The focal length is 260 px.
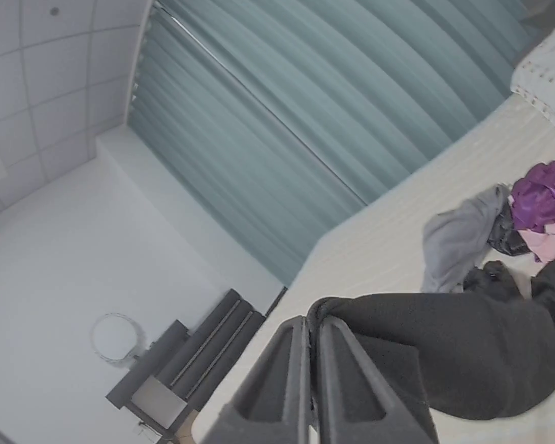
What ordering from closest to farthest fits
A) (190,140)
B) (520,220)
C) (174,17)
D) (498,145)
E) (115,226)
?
(520,220)
(498,145)
(174,17)
(190,140)
(115,226)

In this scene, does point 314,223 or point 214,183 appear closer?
point 314,223

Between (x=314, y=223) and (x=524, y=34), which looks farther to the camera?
(x=314, y=223)

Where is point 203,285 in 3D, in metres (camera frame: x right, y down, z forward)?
(-0.867, 0.752, 3.075)

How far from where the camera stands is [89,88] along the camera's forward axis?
2.089m

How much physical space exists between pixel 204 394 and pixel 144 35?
11.243 feet

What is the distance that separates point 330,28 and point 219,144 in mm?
1428

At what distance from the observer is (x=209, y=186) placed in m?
2.786

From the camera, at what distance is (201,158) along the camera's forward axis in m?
2.593

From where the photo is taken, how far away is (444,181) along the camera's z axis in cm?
90.3

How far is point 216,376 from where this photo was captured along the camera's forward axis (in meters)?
2.372

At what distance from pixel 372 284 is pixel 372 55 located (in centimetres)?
127.5

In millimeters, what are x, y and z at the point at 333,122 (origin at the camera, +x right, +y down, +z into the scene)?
(373, -672, 1667)

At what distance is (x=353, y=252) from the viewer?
1.198 meters

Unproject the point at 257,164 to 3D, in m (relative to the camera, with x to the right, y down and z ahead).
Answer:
(-0.180, -0.496, 2.246)

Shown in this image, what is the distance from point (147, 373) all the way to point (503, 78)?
11.178ft

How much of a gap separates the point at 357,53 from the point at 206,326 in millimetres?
2677

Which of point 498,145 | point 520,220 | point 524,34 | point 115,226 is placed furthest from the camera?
point 115,226

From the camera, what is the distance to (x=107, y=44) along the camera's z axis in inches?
72.07

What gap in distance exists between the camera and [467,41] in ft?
3.159

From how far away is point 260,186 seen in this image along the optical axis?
239.2 cm

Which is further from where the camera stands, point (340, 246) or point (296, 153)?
point (296, 153)

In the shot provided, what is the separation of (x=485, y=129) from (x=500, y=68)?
1.721 ft
